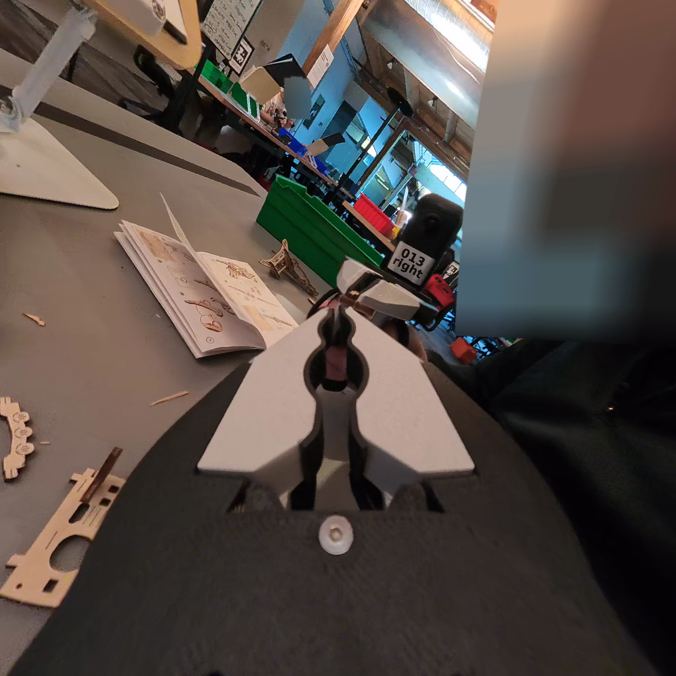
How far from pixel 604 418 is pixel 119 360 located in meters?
0.350

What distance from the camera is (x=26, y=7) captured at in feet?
9.656

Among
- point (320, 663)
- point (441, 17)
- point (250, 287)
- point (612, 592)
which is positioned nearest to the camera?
point (320, 663)

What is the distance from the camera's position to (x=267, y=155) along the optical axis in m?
3.009

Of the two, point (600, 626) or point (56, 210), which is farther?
point (56, 210)

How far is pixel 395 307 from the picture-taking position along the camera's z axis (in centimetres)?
17.2

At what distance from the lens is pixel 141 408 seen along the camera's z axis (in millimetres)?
180

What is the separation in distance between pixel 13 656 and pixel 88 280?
216 mm

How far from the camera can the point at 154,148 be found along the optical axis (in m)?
0.520

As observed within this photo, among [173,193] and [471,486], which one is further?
[173,193]

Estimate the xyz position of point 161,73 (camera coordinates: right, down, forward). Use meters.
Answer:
(-1.450, -2.173, 2.330)

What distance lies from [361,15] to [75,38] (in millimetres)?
6749

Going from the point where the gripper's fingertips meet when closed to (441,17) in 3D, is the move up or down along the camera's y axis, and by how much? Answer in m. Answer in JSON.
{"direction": "up", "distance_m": 3.361}

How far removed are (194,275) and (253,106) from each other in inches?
113.89

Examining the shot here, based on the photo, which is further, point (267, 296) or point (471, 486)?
point (267, 296)

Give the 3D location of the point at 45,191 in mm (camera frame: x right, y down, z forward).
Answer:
(-263, -132, 255)

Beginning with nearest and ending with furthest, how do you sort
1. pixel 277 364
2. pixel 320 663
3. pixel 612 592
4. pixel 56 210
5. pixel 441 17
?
pixel 320 663 → pixel 277 364 → pixel 612 592 → pixel 56 210 → pixel 441 17

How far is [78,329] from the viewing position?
0.621 ft

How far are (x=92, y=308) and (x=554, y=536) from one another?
27.5 cm

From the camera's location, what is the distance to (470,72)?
3.463 meters

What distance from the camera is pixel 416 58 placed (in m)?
3.654

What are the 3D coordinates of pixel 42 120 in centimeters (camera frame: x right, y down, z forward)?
(-35.5, -26.1, 34.0)

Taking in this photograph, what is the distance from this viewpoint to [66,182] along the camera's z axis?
11.21 inches

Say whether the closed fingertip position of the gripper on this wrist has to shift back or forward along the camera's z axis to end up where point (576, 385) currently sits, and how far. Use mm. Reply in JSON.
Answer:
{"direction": "forward", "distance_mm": 90}

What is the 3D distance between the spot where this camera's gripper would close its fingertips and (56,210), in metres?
0.289

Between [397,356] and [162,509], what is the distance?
2.93 inches

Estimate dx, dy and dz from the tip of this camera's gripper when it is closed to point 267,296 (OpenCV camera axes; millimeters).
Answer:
(-99, -43, 245)
